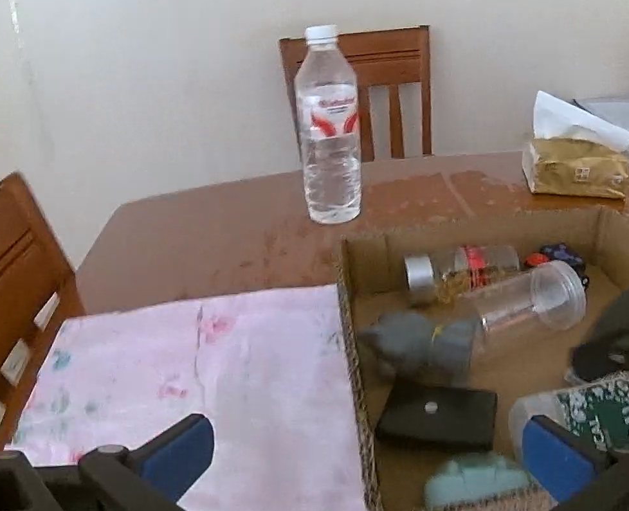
Q: I'm trying to figure out if the gold tissue pack at [574, 165] or the spot at [606, 421] is closer to the camera. Which?
A: the spot at [606, 421]
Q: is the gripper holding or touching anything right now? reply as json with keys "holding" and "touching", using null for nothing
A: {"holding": null, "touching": null}
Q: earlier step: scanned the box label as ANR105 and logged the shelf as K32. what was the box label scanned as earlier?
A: the box label was scanned as ANR105.
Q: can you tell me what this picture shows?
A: a gripper with blue pads is over a wooden table that has a clear water bottle, a pack of tissues, a pink floral cloth and a cardboard box full of assorted items, with wooden chairs around it.
